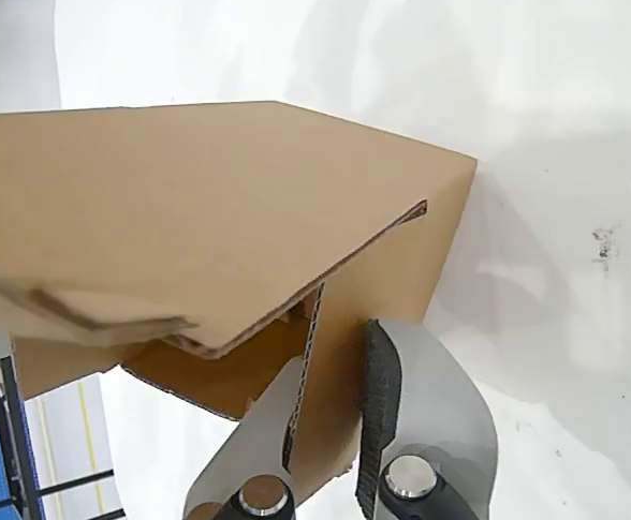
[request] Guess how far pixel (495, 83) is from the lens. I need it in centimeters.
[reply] 17.8
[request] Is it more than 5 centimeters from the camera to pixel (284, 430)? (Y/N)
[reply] Y.
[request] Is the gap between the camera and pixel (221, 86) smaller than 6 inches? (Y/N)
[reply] N.
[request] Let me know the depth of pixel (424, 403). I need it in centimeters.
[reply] 9.1
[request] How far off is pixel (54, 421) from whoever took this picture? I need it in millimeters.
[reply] 3517
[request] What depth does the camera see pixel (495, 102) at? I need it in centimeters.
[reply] 17.9
